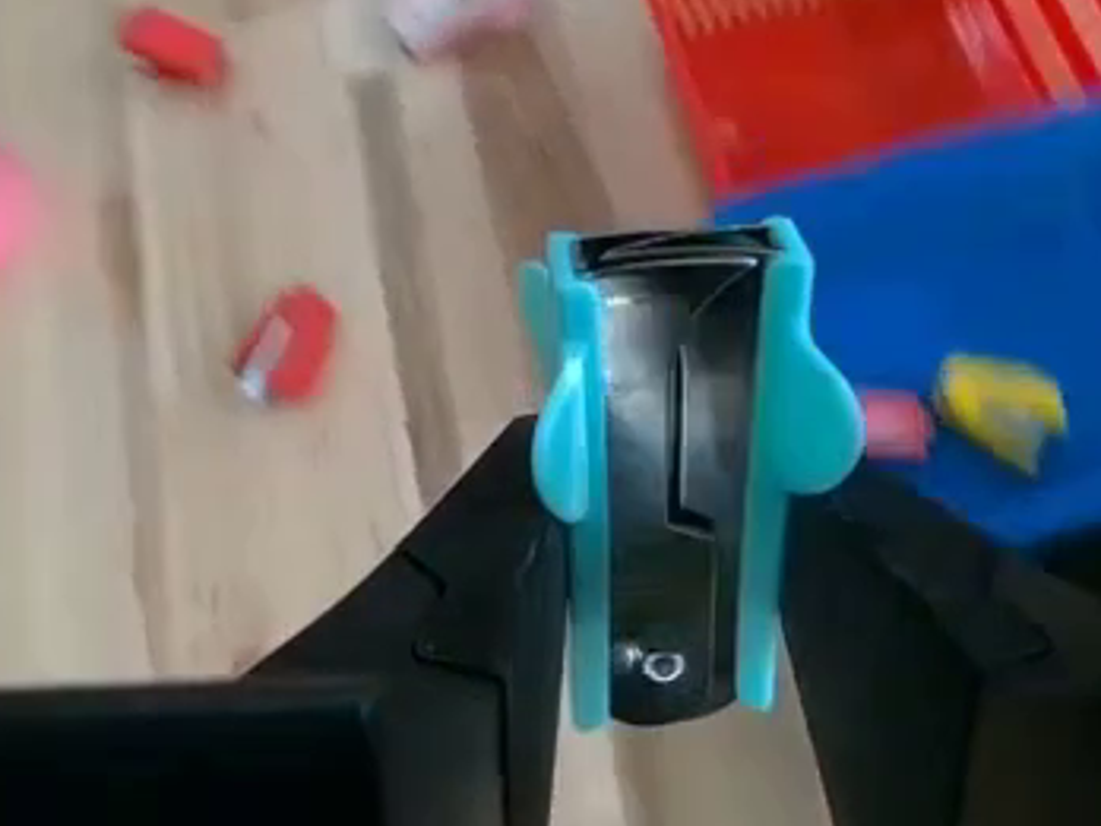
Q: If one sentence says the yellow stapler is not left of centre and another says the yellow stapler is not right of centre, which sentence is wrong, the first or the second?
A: The second
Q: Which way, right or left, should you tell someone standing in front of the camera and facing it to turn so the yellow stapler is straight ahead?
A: Left
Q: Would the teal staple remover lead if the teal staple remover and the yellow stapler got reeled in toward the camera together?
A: Yes
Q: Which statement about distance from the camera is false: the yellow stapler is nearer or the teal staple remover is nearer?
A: The yellow stapler is nearer
